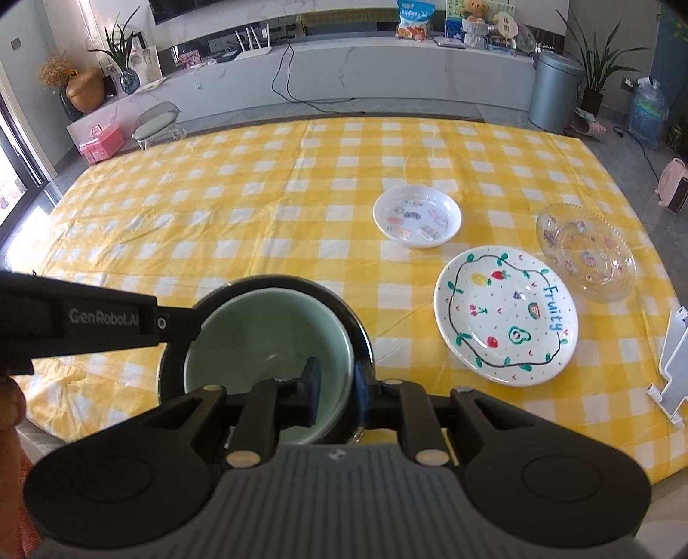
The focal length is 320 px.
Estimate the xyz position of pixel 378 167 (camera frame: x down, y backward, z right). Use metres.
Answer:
(-0.159, -0.394, 0.051)

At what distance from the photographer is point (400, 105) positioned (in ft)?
4.325

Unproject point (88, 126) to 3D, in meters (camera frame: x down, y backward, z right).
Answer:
(-1.139, -1.501, -1.731)

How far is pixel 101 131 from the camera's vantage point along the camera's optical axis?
141.6 cm

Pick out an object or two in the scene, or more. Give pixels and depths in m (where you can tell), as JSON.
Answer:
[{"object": "pale green bowl", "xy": [262, 331], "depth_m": 0.169}, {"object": "clear glass plate", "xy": [587, 250]}, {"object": "white plastic stand", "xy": [675, 366]}, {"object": "black bowl", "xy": [359, 330]}, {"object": "grey bin", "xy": [555, 90], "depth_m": 0.984}, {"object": "yellow checked tablecloth", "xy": [258, 207], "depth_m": 0.372}]

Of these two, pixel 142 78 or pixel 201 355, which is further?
pixel 142 78

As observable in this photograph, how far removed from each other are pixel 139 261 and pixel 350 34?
1646 millimetres

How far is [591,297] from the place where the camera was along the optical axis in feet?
0.833

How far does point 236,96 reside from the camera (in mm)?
1417

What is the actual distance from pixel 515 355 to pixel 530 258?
10.4 centimetres

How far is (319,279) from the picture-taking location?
0.986ft

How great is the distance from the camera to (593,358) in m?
0.220

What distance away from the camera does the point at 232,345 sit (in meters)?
0.166

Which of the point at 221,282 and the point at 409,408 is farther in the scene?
the point at 221,282

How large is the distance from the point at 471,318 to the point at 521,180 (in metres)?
0.239

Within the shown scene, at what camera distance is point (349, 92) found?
4.516ft

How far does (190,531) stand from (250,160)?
47.9 cm

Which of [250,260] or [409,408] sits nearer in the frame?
[409,408]
